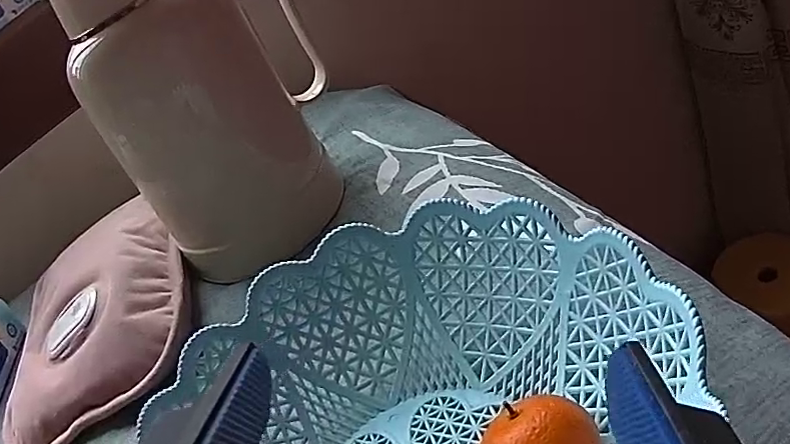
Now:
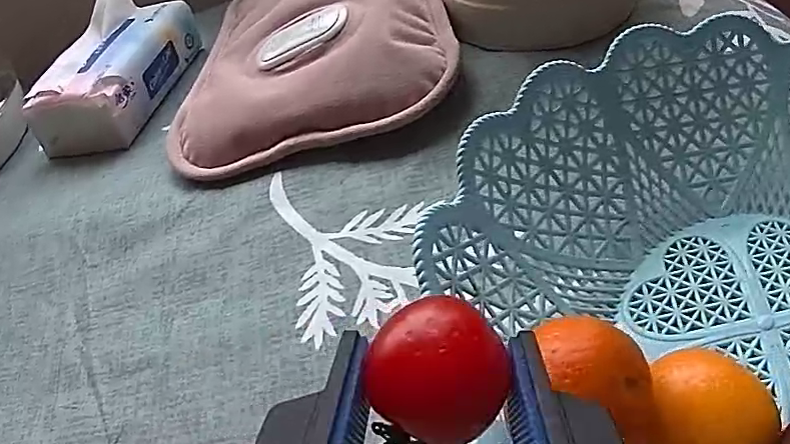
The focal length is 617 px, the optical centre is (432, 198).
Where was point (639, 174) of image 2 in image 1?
[307, 394]
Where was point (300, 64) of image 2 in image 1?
[73, 350]
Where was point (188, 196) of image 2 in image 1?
out of view
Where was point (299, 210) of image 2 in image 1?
out of view
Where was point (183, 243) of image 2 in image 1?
out of view
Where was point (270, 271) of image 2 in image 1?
out of view
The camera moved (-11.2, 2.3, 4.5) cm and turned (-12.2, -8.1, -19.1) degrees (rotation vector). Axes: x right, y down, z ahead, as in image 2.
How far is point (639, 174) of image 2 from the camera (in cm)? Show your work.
Match in image 1: (307, 394)
Lens distortion: too large to triangulate
Depth ≈ 22.6 cm
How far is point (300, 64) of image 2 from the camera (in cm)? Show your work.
Match in image 1: (73, 350)
Lens distortion: too large to triangulate
Depth ≈ 32.0 cm
